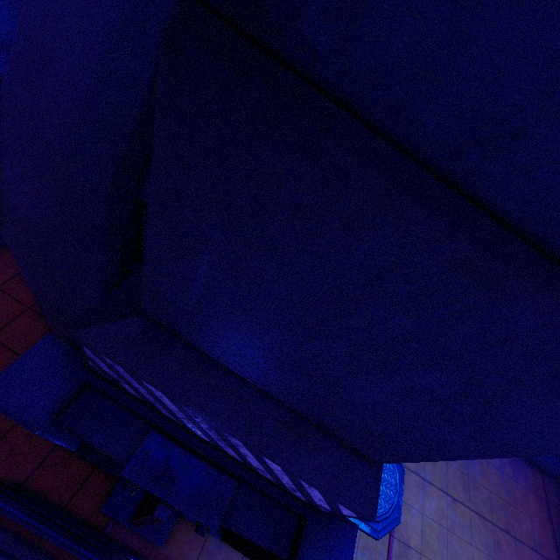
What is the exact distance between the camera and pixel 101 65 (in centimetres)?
213

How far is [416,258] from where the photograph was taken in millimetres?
889

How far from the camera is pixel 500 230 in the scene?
78cm

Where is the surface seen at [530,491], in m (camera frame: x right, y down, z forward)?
(7.06, 5.95, 7.89)

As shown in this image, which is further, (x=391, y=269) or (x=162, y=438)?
(x=162, y=438)

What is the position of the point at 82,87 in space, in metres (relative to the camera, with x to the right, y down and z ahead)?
(-1.55, -1.51, 2.20)

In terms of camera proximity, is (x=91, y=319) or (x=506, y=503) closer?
(x=91, y=319)

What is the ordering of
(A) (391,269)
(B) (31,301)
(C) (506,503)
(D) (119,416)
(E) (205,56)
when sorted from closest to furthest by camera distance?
(E) (205,56) < (A) (391,269) < (D) (119,416) < (B) (31,301) < (C) (506,503)

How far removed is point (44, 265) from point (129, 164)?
159 cm

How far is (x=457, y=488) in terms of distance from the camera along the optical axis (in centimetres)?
698

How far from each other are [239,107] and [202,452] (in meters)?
3.21

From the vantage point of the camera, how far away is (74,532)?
3.71 m

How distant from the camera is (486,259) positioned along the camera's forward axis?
81 centimetres

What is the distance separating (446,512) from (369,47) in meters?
9.19

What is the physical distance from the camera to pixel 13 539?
3.81m

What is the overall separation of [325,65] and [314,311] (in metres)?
0.89

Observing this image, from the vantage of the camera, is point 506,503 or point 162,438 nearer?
point 162,438

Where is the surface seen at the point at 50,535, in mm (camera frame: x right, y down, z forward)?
(-2576, 2861, 3141)

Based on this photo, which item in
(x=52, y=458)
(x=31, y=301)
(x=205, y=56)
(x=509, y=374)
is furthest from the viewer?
(x=31, y=301)

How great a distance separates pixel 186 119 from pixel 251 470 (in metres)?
3.33

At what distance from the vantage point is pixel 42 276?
3.38 metres

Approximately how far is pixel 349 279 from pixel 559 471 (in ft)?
39.5

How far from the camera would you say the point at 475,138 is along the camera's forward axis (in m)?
0.56
